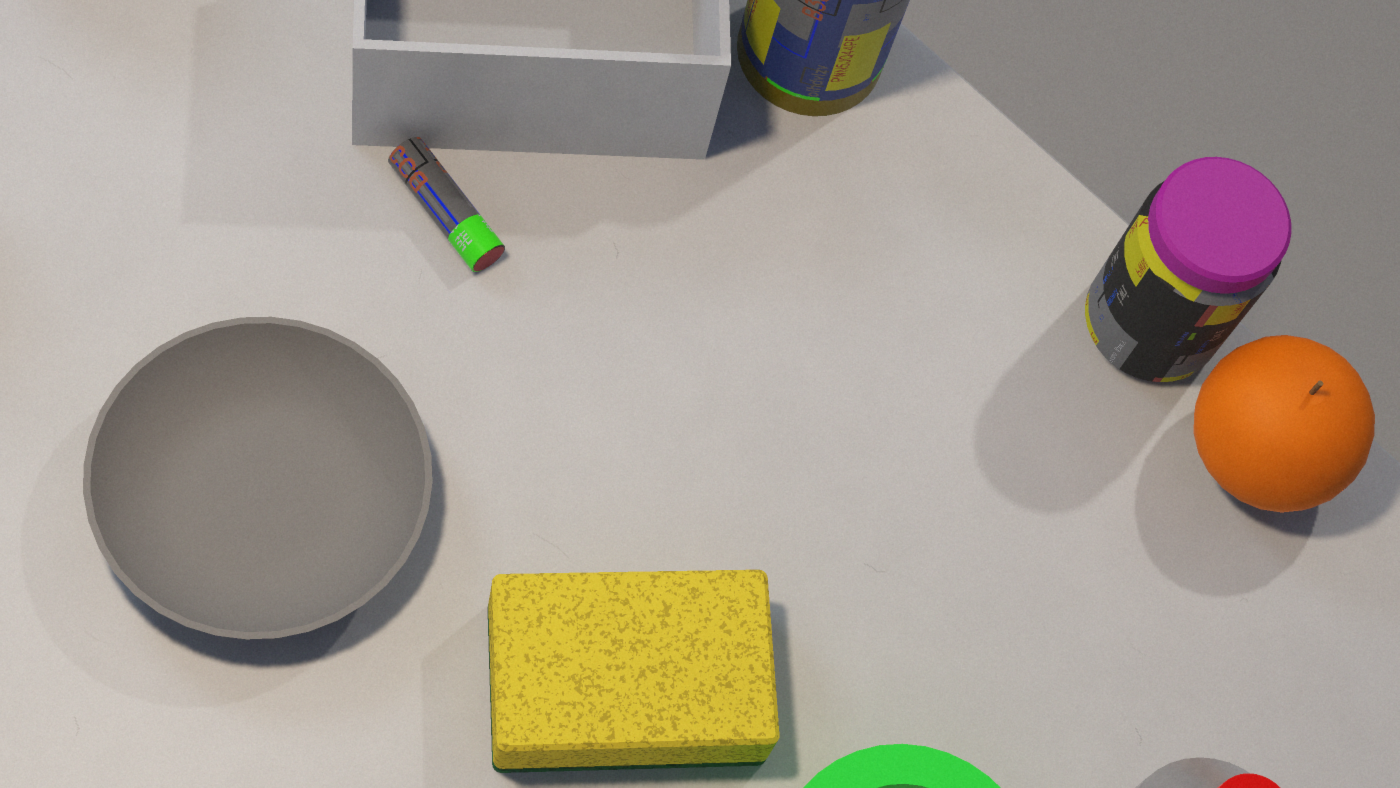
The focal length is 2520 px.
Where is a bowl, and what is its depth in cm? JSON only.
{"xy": [257, 477], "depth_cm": 106.9}
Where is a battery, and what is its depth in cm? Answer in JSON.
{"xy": [446, 204], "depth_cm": 111.4}
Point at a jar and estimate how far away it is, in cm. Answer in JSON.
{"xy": [1188, 269], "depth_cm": 104.8}
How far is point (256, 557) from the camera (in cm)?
105.5
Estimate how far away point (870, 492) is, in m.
1.107
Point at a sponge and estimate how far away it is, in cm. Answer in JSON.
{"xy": [631, 670], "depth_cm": 102.2}
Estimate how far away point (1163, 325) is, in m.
1.089
